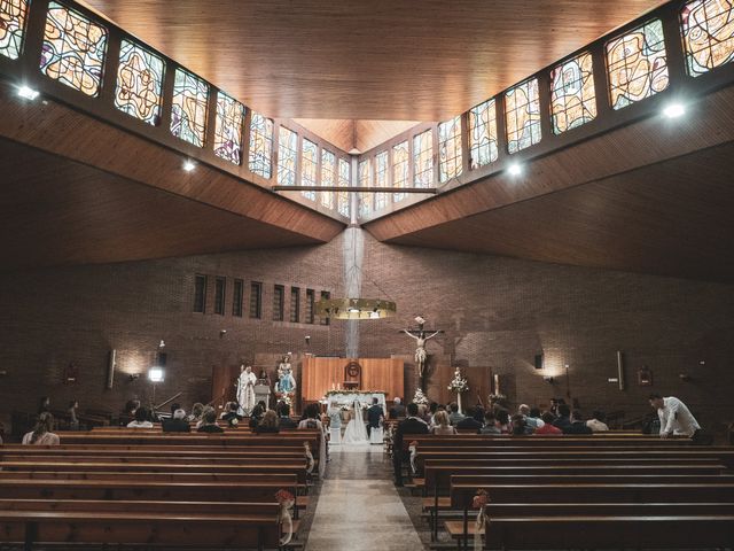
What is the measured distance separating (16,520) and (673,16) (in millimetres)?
11604

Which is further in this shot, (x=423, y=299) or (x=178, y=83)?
(x=423, y=299)

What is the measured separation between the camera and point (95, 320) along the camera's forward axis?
14.1m

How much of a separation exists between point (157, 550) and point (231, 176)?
10224 mm

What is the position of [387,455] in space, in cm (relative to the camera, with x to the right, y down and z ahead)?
(36, 323, 1002)

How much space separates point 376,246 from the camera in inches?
750

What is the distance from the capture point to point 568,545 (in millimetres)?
2891

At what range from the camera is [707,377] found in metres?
12.7

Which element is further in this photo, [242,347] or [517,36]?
[242,347]

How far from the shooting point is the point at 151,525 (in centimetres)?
288

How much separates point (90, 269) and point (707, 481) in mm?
14041

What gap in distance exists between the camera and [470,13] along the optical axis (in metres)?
8.75

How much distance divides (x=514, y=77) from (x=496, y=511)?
10199 millimetres

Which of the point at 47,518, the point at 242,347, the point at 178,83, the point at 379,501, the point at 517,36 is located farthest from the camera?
the point at 242,347

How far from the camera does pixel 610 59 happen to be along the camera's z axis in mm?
11078

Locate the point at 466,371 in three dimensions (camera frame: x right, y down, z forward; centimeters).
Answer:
(291, 281, 1633)

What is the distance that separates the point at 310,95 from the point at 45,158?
5502 mm

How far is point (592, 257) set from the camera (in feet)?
46.7

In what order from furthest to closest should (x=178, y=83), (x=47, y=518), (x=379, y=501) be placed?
(x=178, y=83) → (x=379, y=501) → (x=47, y=518)

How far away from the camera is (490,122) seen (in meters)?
14.0

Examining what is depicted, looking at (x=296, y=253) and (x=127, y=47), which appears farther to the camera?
(x=296, y=253)

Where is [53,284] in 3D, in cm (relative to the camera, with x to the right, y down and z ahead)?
(-764, 21, 1356)

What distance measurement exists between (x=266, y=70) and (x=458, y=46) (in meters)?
3.78
